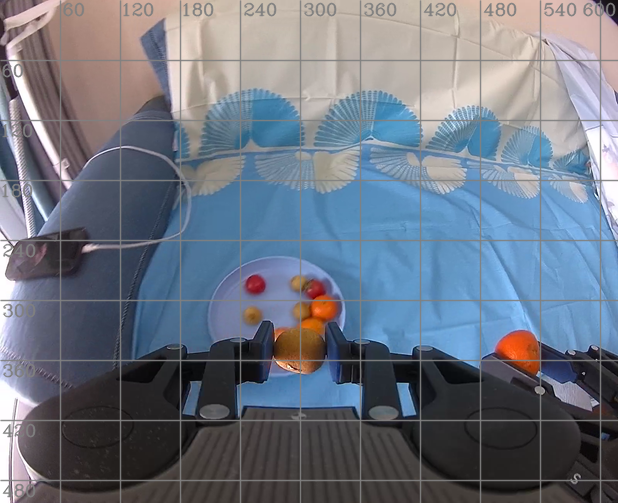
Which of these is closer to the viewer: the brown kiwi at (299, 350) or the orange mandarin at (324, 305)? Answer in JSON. {"answer": "brown kiwi"}
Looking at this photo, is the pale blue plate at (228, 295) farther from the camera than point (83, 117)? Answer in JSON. {"answer": false}
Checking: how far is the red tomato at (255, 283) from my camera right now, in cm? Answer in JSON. {"answer_cm": 43.1}
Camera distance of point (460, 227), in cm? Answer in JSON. {"answer_cm": 52.5}
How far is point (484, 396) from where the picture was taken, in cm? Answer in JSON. {"answer_cm": 5.9}
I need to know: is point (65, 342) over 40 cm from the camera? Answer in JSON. {"answer": false}
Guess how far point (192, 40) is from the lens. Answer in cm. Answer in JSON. {"answer_cm": 47.6}
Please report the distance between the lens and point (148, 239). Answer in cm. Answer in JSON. {"answer_cm": 47.5}
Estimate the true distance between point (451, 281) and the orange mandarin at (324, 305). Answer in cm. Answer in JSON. {"answer_cm": 23.5}
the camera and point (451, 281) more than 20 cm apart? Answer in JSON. {"answer": true}
